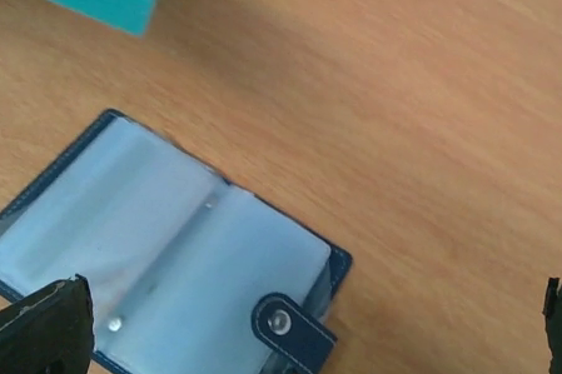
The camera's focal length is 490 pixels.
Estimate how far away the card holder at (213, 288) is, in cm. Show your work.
True size ≈ 10.0 cm
Opposite edges: (103, 365), (229, 182)
Size in the image = sqrt((229 - 103)^2 + (365 - 182)^2) = 222 px
Depth = focal length * true size / size in the image = 490 * 10.0 / 222 = 22.1 cm
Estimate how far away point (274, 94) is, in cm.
29.6
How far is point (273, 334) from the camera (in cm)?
20.7
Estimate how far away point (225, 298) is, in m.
0.227
